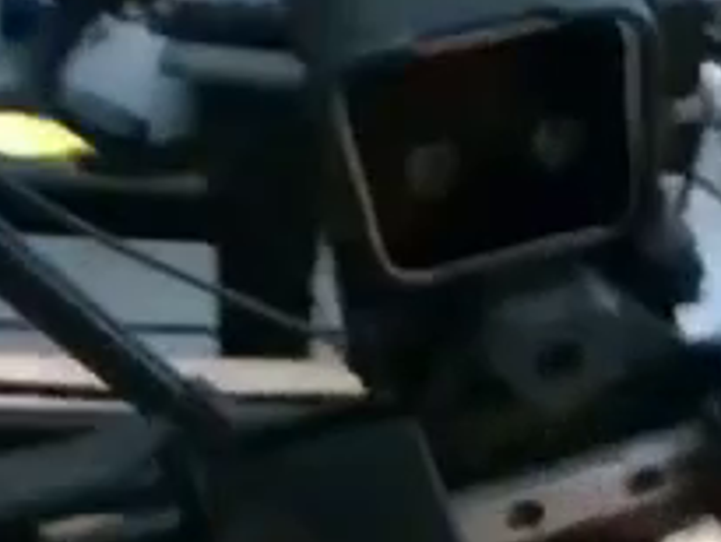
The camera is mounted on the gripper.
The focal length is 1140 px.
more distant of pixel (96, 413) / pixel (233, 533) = pixel (96, 413)
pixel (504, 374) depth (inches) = 7.4
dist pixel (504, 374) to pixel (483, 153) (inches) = 1.4
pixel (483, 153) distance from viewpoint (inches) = 6.9
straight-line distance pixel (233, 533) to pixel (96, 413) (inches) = 19.5
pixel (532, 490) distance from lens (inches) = 7.4
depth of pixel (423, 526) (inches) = 6.6
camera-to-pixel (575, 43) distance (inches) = 6.7
